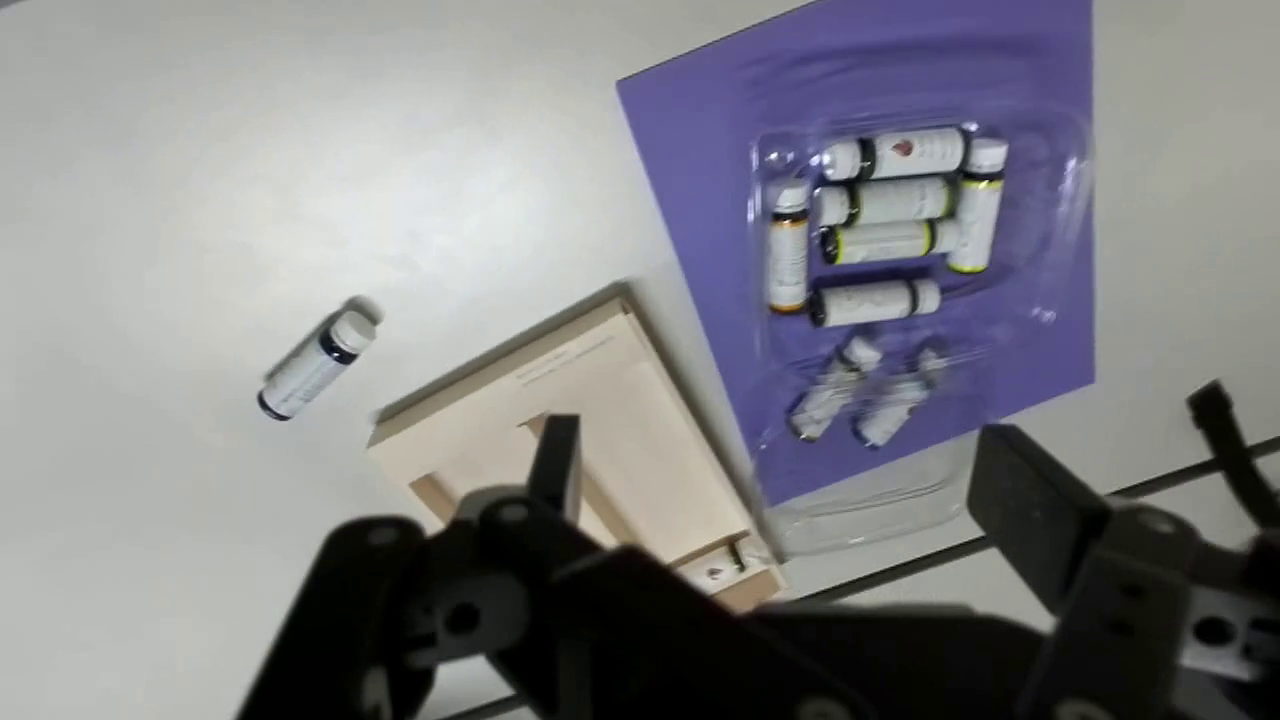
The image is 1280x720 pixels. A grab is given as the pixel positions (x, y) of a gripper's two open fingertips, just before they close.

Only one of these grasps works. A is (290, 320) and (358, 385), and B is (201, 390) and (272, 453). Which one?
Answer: A

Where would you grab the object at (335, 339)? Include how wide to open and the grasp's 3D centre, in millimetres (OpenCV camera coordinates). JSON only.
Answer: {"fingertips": [[280, 342], [344, 387]], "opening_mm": 45, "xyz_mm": [-199, 1, 442]}

